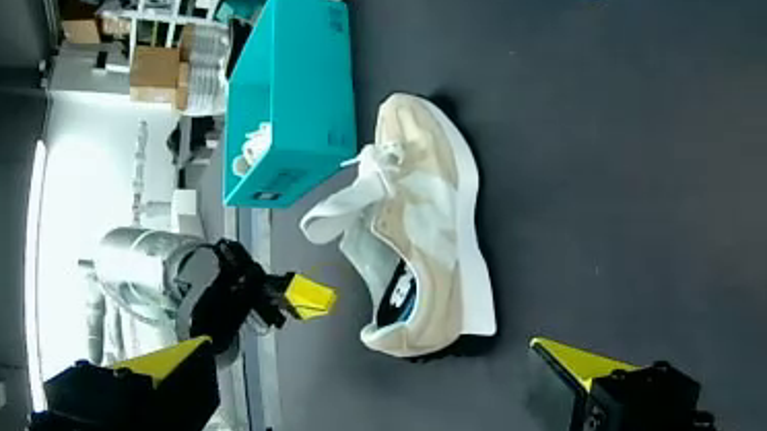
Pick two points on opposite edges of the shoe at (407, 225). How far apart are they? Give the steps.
Actual size: about 16.0 cm
Edges: (307, 238), (473, 218)
Apparent size = sqrt((473 - 307)^2 + (238 - 218)^2) = 167 px
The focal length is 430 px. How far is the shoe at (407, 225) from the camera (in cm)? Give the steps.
Distance from the camera = focal length * actual size / apparent size = 430 * 16.0 / 167 = 41.2 cm
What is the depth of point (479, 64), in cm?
43.7
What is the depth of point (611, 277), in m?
0.291
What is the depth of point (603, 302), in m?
0.294
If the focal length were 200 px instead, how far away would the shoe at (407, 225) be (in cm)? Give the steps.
Distance from the camera = focal length * actual size / apparent size = 200 * 16.0 / 167 = 19.2 cm
